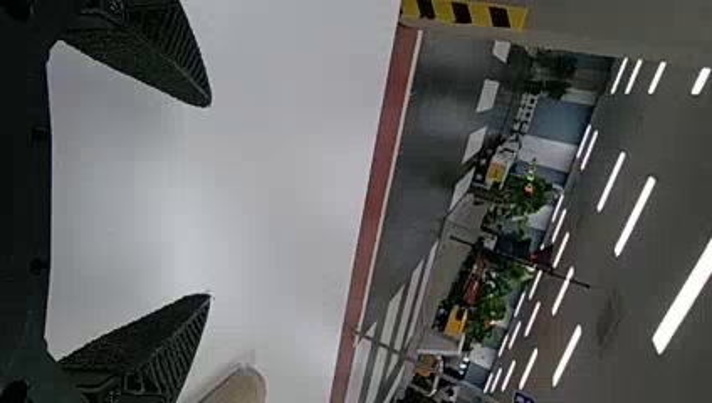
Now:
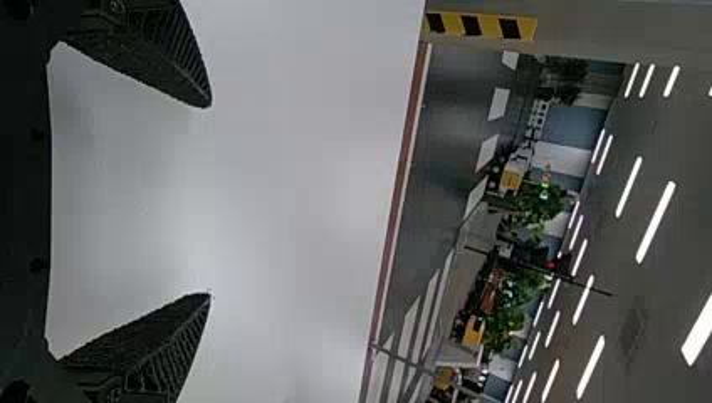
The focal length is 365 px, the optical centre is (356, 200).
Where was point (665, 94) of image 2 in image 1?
[650, 91]
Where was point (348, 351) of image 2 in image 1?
[321, 337]
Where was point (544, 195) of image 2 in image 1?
[529, 188]
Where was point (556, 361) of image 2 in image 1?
[535, 350]
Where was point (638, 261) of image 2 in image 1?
[617, 254]
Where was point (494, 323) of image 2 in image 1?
[476, 312]
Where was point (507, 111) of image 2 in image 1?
[496, 104]
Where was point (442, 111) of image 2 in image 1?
[431, 102]
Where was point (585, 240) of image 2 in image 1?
[567, 234]
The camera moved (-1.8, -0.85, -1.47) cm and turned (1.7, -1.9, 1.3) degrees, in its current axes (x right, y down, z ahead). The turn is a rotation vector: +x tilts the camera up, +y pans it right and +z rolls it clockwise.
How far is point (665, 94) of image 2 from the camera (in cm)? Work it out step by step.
Match in image 1: (650, 91)
Lens distortion: small
With the camera's turn undone = (650, 91) rotated by (-1.7, 1.9, -1.3) degrees = (665, 93)
Parallax in y = 93 - 94 = -1 px, too small to triangulate
Depth by eye: about 664.4 cm
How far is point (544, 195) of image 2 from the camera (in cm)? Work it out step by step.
Match in image 1: (529, 188)
Lens distortion: small
With the camera's turn undone = (529, 188) rotated by (-1.7, 1.9, -1.3) degrees = (544, 195)
Parallax in x = 544 - 544 = 0 px, too small to triangulate
Depth by eye: about 868.2 cm
